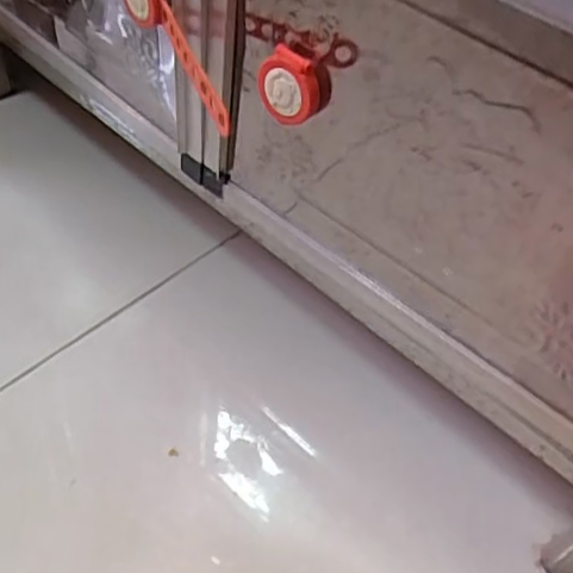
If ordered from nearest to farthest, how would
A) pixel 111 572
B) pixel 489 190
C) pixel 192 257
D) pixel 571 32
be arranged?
pixel 571 32 → pixel 489 190 → pixel 111 572 → pixel 192 257

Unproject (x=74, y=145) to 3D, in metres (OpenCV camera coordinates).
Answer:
(-0.244, -0.161, 0.824)

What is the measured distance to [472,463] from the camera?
60.7 centimetres

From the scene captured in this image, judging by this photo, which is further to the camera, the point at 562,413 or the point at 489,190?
the point at 562,413

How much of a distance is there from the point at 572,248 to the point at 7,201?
0.595 m

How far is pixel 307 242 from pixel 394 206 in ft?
0.310

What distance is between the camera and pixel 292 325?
26.81 inches

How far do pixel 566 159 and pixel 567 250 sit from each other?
0.172 ft

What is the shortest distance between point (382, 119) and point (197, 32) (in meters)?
0.161

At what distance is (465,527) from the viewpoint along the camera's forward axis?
57.6cm

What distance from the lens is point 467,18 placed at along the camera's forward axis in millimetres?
360

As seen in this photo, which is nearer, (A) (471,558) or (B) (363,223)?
(B) (363,223)

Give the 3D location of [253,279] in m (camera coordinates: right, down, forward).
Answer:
(-0.033, -0.007, 0.705)

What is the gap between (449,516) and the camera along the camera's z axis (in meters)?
0.581

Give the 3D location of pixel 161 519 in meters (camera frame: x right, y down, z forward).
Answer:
(-0.095, 0.177, 0.543)

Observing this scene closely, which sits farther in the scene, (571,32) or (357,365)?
(357,365)

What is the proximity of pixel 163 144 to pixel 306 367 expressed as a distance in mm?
232

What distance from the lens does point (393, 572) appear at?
54.5 cm

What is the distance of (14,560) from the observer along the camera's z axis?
505 millimetres

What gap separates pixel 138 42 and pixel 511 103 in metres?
0.315

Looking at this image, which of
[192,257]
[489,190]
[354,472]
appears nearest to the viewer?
[489,190]

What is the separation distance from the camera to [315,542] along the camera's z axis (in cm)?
55.2

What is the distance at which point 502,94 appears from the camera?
0.373 metres
